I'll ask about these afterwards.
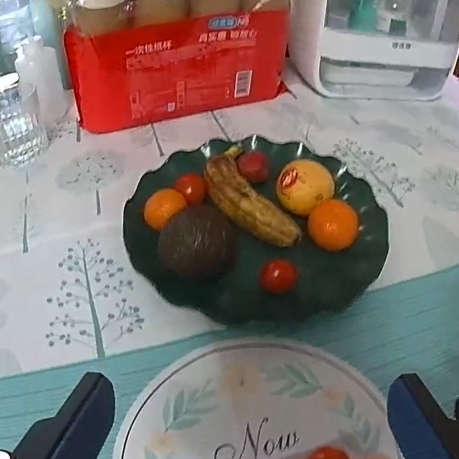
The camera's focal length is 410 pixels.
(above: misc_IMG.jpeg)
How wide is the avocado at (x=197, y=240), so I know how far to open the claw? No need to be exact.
Around 6 centimetres across.

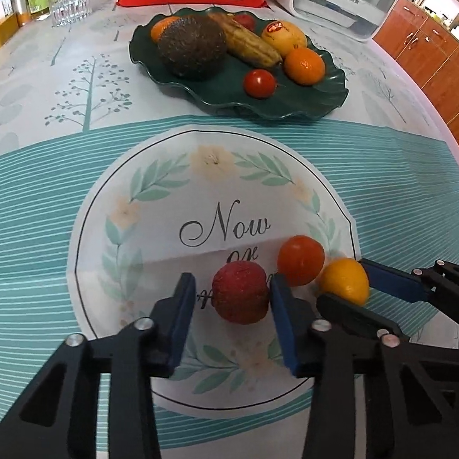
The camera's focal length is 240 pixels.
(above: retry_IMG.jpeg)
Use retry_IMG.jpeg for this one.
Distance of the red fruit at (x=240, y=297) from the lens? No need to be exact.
Approximately 11 centimetres.

